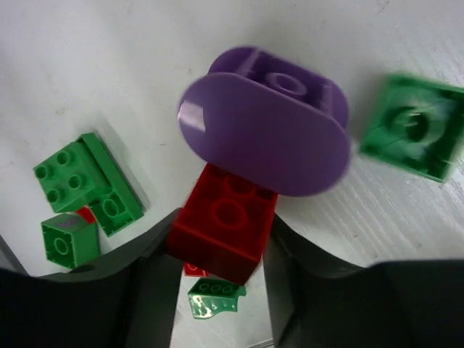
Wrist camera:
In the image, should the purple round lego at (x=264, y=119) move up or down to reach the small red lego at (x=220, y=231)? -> Down
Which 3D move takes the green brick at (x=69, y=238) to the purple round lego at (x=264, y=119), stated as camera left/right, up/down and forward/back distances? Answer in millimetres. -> 125 millimeters to the right, 62 millimeters up and 113 millimeters back
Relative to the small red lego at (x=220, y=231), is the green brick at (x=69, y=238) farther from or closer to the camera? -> Farther
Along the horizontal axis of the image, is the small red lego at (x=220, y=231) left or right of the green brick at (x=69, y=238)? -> Right
